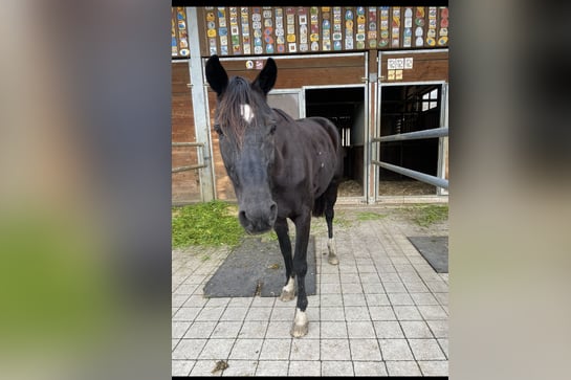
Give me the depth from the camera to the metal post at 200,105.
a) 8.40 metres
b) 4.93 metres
b) 4.93 metres
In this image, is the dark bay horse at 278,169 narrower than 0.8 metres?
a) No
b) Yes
b) Yes
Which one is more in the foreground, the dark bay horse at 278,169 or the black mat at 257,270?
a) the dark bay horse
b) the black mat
a) the dark bay horse
